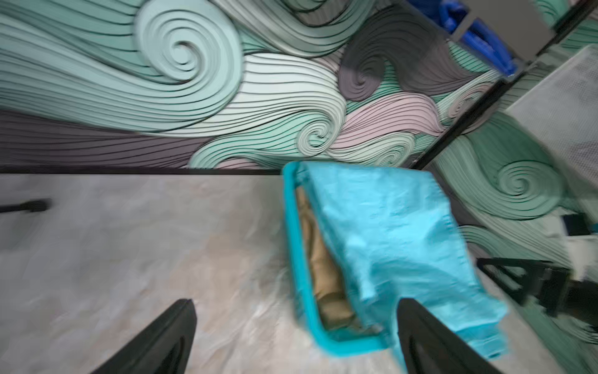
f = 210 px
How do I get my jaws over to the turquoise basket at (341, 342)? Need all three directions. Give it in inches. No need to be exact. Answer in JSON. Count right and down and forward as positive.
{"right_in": 2, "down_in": 6, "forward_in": 3}
